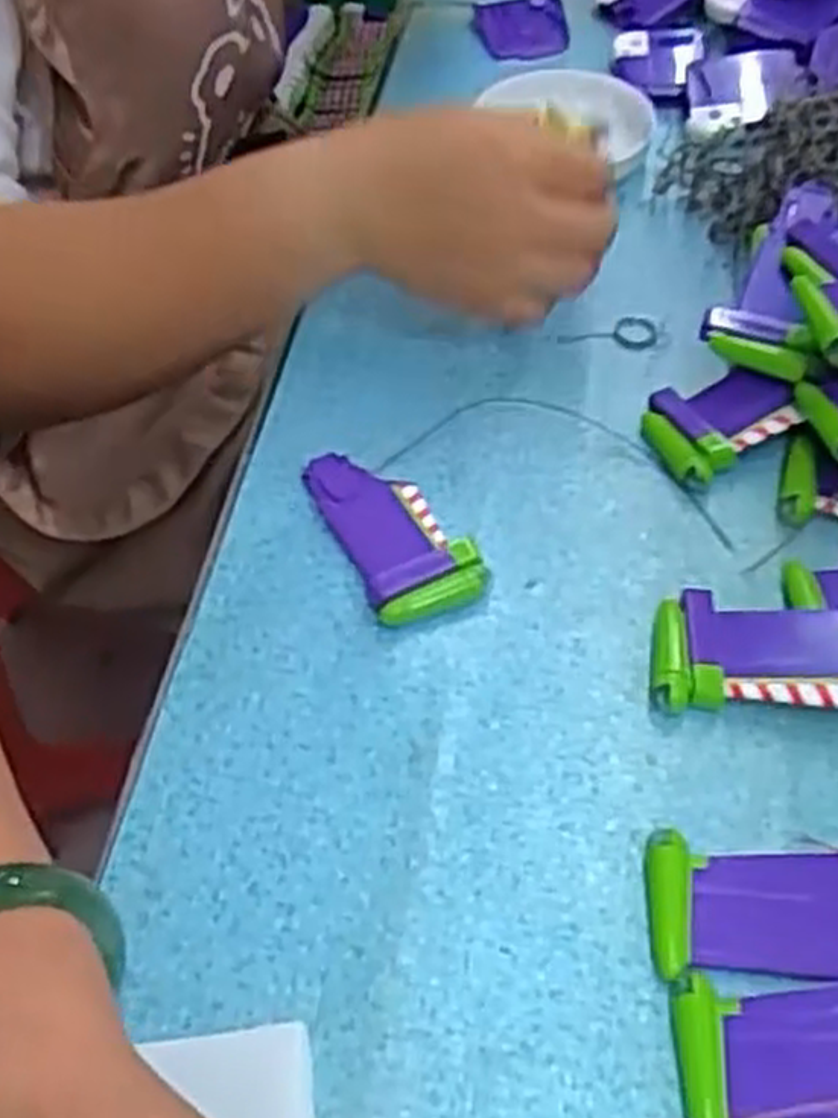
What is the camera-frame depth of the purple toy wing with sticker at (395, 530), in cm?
44.0
